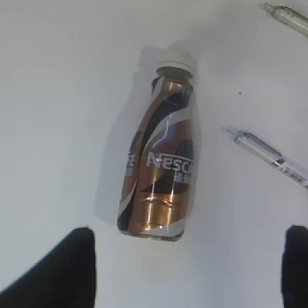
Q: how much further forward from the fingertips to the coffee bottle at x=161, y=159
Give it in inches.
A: Roughly 8.7 inches ahead of the tips.
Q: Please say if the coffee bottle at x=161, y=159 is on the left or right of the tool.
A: Left, that's it.
